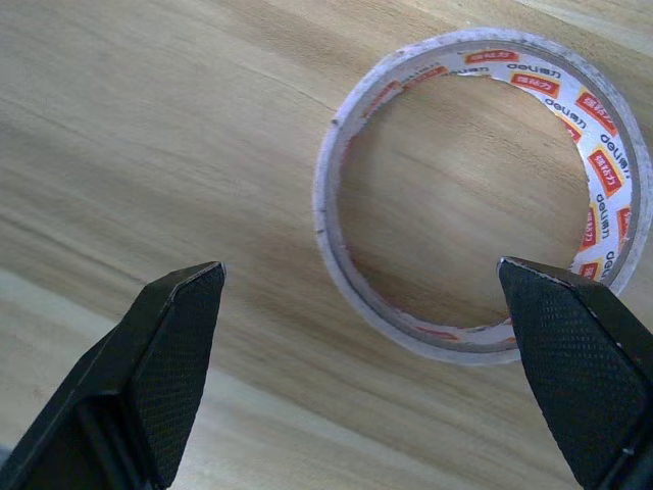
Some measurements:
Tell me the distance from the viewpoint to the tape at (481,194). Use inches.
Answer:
5.0
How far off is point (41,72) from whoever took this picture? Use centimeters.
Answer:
12.8
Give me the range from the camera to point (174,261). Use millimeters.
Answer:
130
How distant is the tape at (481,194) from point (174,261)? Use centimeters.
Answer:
10.1
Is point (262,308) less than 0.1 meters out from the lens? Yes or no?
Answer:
no
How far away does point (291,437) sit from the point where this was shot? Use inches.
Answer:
5.2
